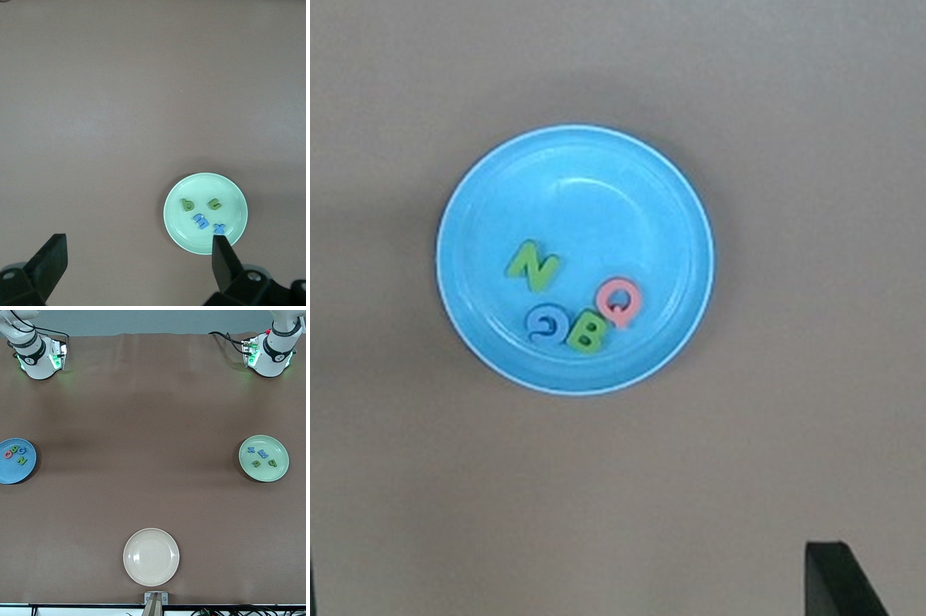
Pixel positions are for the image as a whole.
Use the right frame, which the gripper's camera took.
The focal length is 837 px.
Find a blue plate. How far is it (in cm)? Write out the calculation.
Pixel: (578, 184)
Opposite edges: (435, 260), (714, 260)
Size in pixels = 714 - 435 = 279 px
Physical size ≈ 19.9 cm
Depth = focal length * physical size / size in pixels = 837 * 19.9 / 279 = 59.7 cm
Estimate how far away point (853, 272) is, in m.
0.62
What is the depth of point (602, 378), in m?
0.62
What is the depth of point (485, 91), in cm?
59.5
